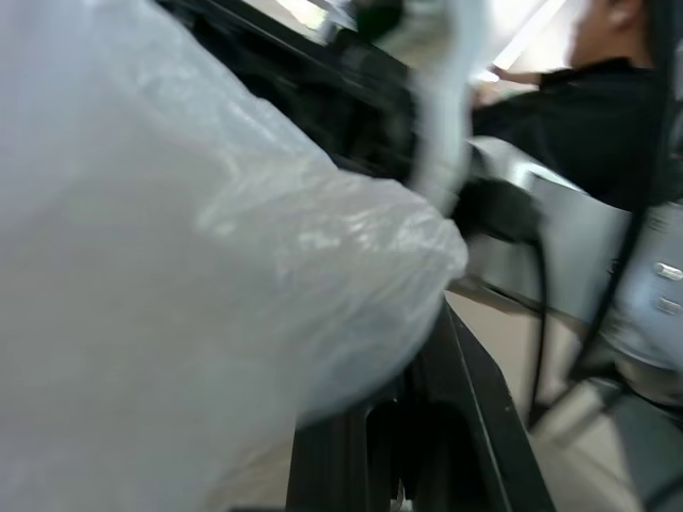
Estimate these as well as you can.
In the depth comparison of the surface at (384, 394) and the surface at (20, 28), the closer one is the surface at (384, 394).
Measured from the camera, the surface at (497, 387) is 6.6 centimetres away.
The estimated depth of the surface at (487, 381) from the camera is 6.6 centimetres.
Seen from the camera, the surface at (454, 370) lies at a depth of 6.6 centimetres.
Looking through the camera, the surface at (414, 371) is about 6.6 centimetres away.
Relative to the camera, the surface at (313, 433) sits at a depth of 6.1 centimetres.
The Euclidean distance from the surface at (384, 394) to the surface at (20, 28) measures 10.6 centimetres.
